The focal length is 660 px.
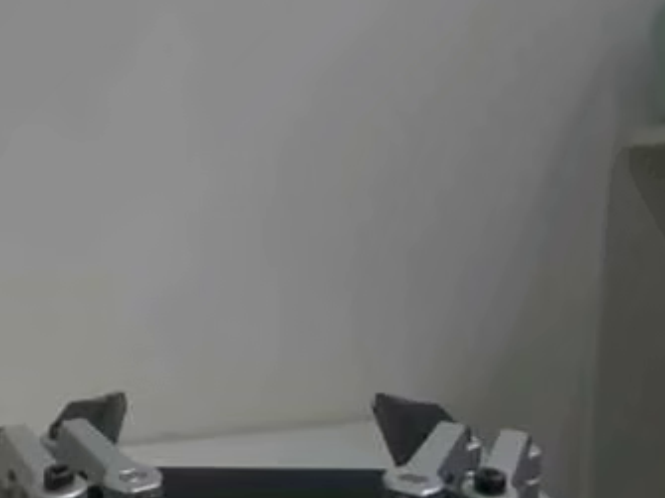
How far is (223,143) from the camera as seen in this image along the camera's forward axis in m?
0.64

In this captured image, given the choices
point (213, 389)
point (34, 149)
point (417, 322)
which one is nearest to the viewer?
point (34, 149)

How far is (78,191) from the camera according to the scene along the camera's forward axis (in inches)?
23.70

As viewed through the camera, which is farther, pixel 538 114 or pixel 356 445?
pixel 538 114

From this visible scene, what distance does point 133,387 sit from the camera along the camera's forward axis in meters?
0.63

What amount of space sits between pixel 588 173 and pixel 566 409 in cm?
25.5

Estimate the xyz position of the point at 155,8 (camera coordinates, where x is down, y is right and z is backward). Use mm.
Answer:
(-229, -169, -610)

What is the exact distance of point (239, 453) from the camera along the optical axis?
0.60 meters

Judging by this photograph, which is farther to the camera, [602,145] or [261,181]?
[602,145]

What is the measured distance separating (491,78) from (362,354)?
12.23 inches

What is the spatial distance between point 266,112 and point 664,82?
393mm

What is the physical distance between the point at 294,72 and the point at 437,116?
153mm

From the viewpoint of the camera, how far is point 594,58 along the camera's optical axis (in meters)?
0.74

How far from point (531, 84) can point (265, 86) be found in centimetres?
27.7

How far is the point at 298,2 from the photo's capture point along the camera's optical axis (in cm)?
64.8

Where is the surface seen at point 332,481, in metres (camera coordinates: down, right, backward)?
(0.058, -0.001, -0.166)

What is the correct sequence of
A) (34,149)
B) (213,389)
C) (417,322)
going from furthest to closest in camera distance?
(417,322) → (213,389) → (34,149)

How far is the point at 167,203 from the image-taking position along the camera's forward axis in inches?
24.64

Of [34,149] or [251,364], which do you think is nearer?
[34,149]

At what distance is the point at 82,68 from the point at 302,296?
309mm

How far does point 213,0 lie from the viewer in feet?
2.05

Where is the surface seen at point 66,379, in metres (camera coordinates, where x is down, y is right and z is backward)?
(0.128, -0.260, -0.609)

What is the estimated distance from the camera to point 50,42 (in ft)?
1.92
